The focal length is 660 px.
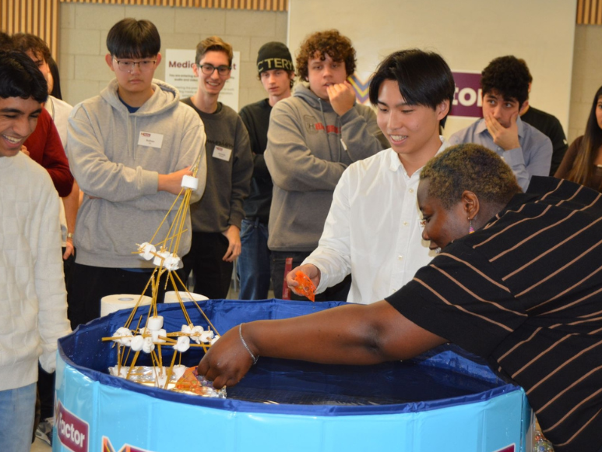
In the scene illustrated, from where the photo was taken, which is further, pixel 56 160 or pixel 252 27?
pixel 252 27

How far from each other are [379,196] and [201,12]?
6272 mm

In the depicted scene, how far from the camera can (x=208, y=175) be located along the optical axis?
11.6 feet

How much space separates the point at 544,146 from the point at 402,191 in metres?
1.58

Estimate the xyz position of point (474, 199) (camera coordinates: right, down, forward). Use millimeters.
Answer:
(381, -57, 1437)

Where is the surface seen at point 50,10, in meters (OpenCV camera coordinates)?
(-2.88, -2.47, 7.64)

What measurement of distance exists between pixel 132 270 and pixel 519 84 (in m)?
2.11

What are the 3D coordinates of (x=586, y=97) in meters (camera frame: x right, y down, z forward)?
(3.37, -1.52, 7.72)

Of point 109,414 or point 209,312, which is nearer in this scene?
point 109,414

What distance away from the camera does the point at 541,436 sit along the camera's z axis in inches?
69.0

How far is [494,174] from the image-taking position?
4.81 feet

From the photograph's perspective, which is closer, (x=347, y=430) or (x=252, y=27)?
(x=347, y=430)

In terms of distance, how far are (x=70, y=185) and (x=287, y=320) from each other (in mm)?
1797

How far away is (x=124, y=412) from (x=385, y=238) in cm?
113

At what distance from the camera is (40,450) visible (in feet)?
9.31

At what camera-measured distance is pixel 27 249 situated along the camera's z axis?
1882mm

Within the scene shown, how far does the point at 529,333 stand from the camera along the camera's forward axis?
4.22 feet

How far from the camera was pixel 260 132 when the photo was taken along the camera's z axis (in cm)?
416

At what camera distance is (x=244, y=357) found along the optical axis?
4.51 feet

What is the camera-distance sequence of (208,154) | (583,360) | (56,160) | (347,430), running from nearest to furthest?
(347,430), (583,360), (56,160), (208,154)

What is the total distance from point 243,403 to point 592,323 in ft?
2.32

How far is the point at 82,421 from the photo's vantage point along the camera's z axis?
4.02ft

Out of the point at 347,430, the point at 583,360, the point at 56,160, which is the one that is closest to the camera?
the point at 347,430
